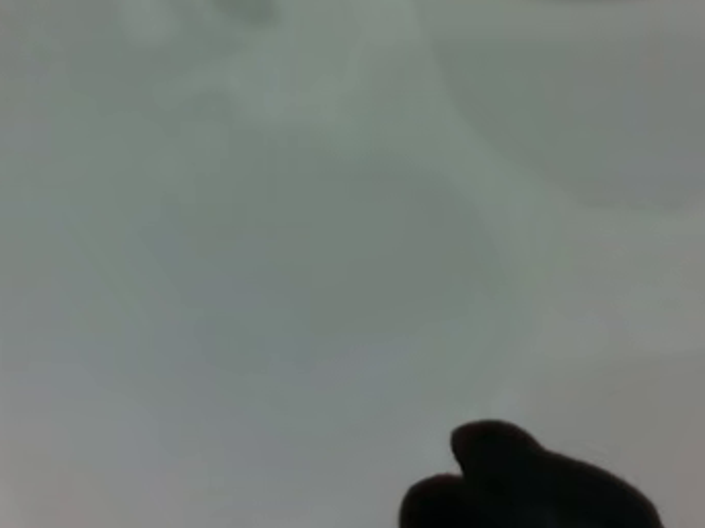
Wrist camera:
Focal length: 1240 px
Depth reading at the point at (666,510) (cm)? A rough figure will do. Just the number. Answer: 24
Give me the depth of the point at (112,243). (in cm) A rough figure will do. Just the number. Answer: 26
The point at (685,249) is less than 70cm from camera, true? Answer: yes
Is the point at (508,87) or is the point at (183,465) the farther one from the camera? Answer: point at (508,87)
